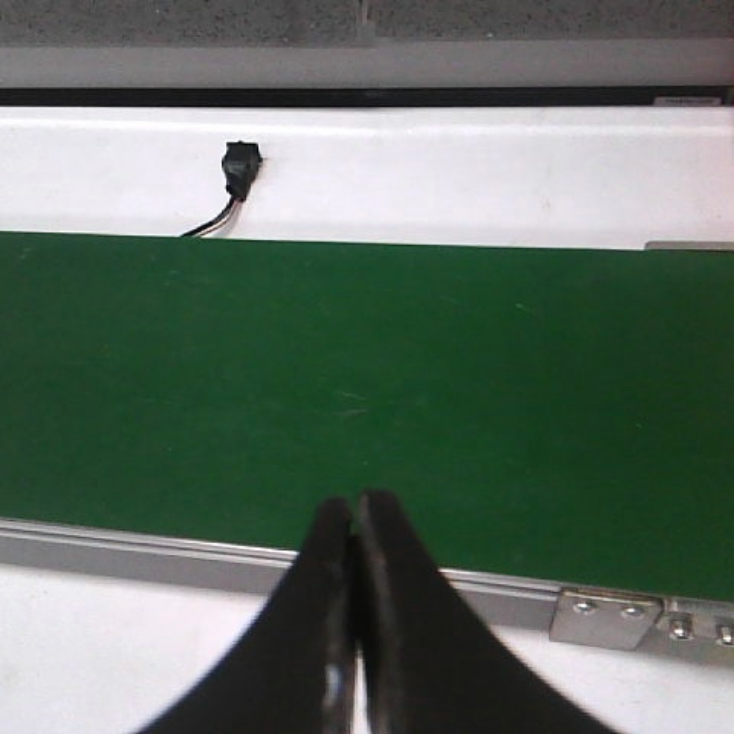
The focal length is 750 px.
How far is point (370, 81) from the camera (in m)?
0.504
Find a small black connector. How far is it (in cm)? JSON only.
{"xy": [240, 161], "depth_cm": 47.7}
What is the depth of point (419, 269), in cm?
33.9
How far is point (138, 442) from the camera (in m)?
0.313
